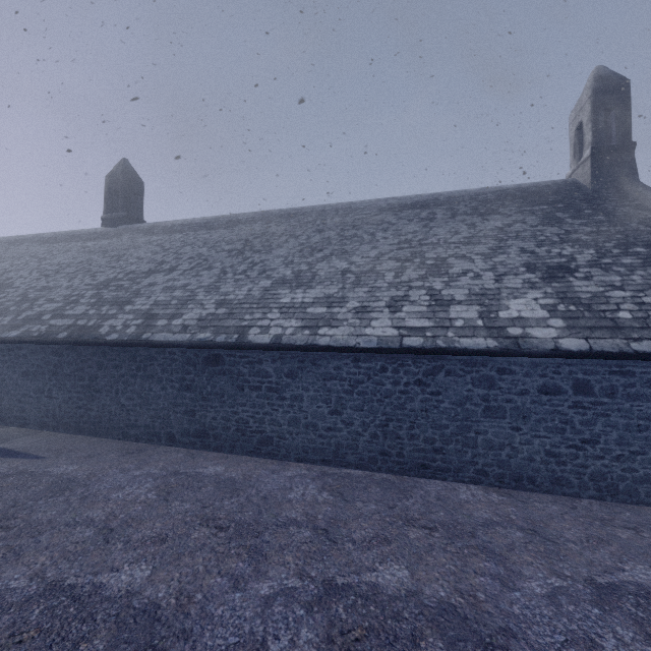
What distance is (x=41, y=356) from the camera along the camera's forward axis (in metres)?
10.4

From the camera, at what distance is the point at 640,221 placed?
925 cm

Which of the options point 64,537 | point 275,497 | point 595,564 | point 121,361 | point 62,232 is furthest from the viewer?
point 62,232

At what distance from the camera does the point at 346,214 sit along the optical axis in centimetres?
1382

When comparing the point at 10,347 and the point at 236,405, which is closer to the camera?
the point at 236,405

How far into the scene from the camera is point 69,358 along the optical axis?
33.1 ft

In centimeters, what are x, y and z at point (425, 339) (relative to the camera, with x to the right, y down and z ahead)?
(223, 31, 724)

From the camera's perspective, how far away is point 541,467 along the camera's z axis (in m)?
6.54

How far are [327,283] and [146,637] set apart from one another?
26.3 ft

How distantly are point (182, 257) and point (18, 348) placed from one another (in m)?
6.10

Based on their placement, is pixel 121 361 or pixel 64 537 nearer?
pixel 64 537

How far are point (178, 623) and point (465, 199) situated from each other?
13997 mm

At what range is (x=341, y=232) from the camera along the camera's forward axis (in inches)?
485

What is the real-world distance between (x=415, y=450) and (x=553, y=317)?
4.17 m

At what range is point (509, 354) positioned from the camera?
261 inches

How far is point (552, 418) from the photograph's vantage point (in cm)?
652

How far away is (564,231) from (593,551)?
27.3 feet

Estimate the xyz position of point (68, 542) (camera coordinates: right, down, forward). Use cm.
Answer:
(-375, 317, 475)

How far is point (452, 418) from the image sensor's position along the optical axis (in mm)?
7027

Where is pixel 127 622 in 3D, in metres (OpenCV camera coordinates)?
(-2.10, 3.15, 3.45)

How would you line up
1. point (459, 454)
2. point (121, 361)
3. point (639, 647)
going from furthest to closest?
point (121, 361), point (459, 454), point (639, 647)

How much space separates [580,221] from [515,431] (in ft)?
23.8

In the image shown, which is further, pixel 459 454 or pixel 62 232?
pixel 62 232
